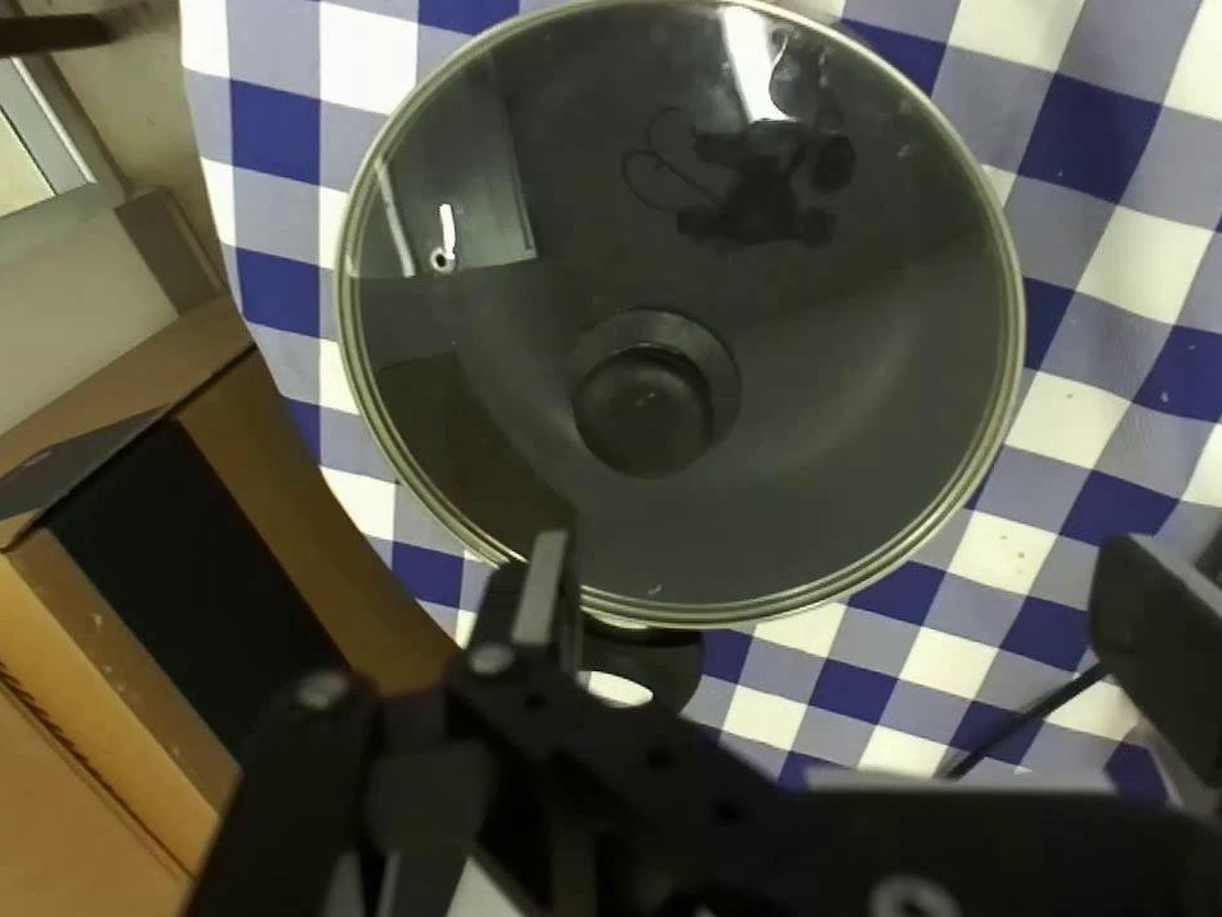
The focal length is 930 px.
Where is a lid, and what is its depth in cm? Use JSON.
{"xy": [859, 395], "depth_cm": 33.0}
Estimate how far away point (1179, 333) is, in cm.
40.3
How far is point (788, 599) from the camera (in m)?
0.378
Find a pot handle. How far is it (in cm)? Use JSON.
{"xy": [662, 669], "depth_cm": 41.1}
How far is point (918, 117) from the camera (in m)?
0.276
